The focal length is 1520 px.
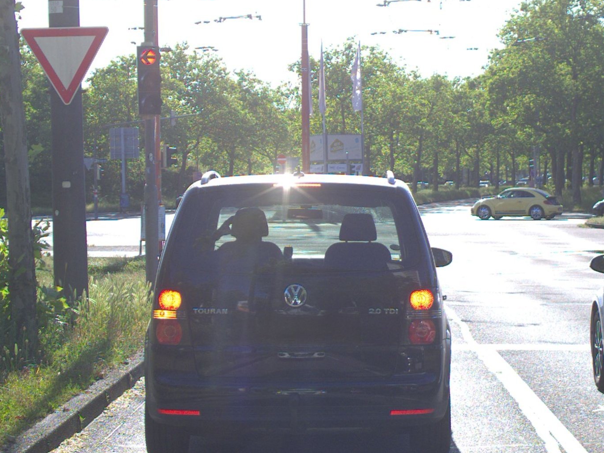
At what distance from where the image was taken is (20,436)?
8668 millimetres

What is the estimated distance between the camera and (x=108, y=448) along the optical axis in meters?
9.18

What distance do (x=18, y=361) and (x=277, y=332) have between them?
419cm

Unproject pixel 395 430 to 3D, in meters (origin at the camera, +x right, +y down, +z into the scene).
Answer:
(0.49, 1.06, 7.97)

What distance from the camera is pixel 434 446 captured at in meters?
8.44

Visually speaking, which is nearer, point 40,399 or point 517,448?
point 517,448

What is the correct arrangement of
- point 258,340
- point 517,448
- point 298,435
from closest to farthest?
point 258,340 → point 298,435 → point 517,448

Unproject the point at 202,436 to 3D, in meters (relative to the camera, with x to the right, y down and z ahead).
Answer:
(-0.55, 1.15, 8.42)

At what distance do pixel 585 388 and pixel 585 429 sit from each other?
2.42 metres

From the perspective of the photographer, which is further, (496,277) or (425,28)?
(425,28)

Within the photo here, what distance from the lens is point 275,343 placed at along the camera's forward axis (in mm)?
8071

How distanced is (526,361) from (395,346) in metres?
5.98

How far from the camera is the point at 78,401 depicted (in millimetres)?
10279

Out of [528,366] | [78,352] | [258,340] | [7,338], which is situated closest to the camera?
[258,340]

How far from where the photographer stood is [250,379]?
7.84 metres

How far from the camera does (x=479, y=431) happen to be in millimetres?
9866

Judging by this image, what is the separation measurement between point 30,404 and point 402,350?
9.61 ft

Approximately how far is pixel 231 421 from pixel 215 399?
0.15 m

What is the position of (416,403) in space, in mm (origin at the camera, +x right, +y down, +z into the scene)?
(599, 919, 7924)

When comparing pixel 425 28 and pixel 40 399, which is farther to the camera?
pixel 425 28

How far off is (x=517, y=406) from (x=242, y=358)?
139 inches

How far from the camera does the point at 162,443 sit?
846 centimetres

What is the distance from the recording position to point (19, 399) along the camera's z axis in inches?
386
